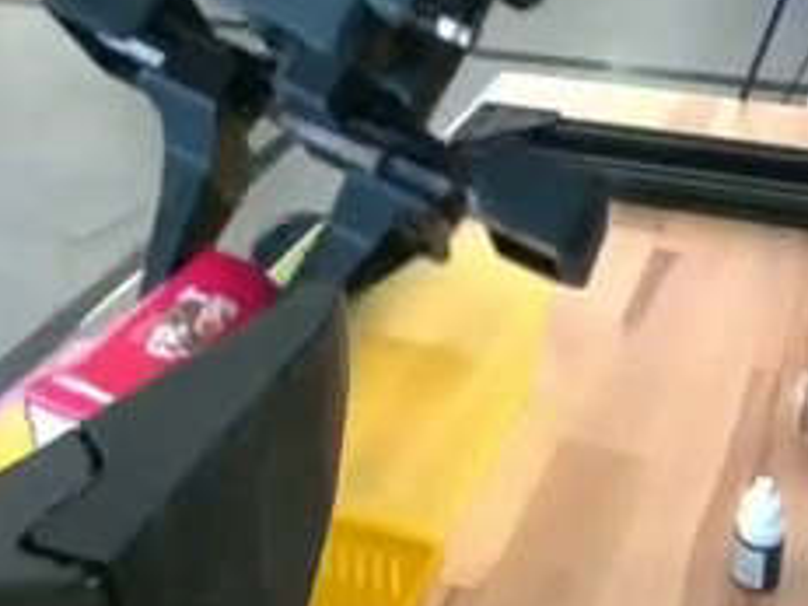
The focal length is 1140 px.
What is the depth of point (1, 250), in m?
2.324
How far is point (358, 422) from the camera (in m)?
0.540
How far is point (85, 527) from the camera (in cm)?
6.2
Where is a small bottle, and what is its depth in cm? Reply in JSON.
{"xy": [760, 523], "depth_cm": 43.5}
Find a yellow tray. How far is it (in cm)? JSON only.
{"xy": [379, 562], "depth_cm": 40.5}
